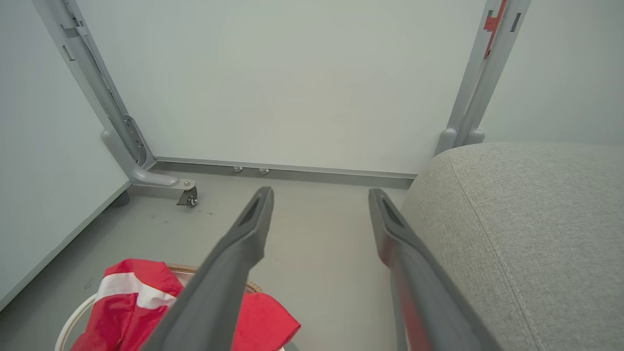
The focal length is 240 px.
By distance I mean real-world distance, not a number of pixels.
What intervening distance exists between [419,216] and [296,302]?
1.084 feet

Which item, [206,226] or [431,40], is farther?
[206,226]

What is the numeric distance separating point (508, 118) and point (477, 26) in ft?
0.810

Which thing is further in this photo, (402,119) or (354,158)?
(354,158)

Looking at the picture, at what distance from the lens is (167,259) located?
61.1cm

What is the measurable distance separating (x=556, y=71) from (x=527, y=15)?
0.496 feet

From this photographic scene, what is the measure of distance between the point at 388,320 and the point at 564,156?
41.1 centimetres

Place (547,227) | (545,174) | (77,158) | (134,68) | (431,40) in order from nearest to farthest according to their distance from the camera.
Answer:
(547,227) → (545,174) → (431,40) → (77,158) → (134,68)

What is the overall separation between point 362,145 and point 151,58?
624 mm

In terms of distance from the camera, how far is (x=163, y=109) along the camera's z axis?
2.360ft

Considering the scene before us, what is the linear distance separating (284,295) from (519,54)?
73.7 cm

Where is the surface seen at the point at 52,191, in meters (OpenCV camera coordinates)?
(-0.605, 0.041, 0.529)

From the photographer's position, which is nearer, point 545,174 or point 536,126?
point 545,174

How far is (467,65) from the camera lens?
20.88 inches

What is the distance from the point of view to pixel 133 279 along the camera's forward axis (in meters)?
0.397

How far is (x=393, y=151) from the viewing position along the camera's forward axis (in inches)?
27.28

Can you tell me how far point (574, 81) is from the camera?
1.664ft

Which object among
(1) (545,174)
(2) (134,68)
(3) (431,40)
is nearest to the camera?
(1) (545,174)

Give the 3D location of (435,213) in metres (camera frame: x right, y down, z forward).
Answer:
(0.171, 0.055, 0.330)

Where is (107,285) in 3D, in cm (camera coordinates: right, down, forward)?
(-32.8, 18.0, 37.1)

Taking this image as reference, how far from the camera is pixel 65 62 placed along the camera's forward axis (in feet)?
1.739

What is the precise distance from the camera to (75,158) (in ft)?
1.884

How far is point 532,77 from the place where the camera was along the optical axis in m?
0.520
